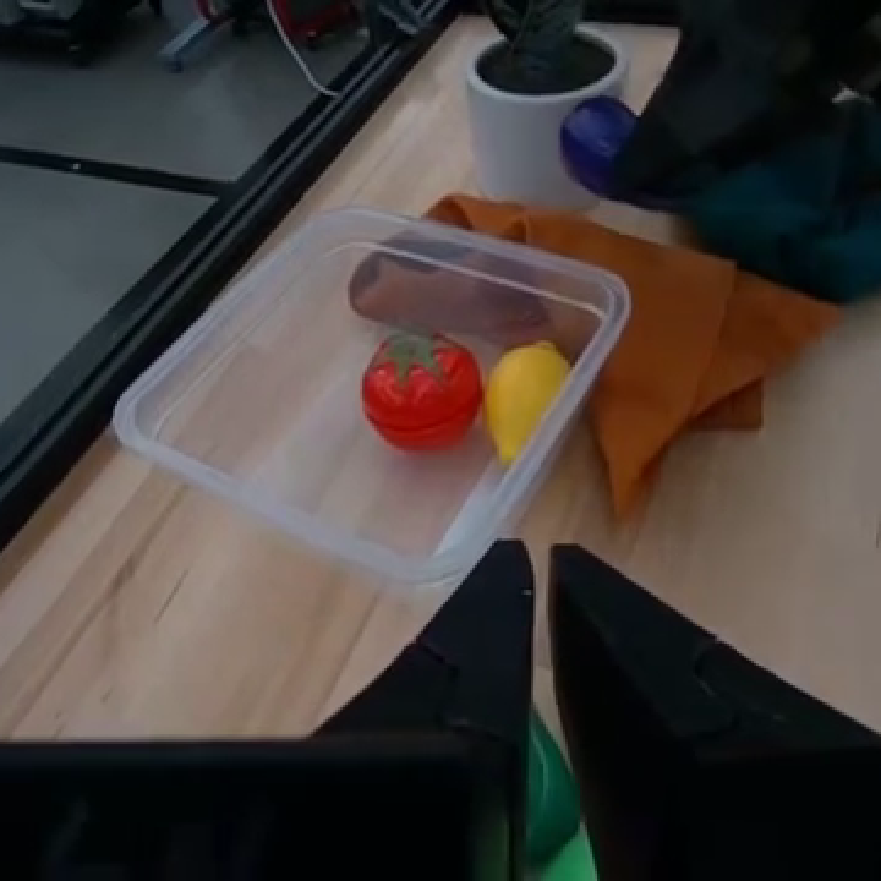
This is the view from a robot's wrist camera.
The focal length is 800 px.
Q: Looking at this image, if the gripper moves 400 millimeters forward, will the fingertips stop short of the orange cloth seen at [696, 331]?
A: no
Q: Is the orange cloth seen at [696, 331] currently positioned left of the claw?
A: no
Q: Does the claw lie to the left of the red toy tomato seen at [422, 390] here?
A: no
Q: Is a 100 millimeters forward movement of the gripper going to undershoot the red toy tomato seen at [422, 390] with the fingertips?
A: yes
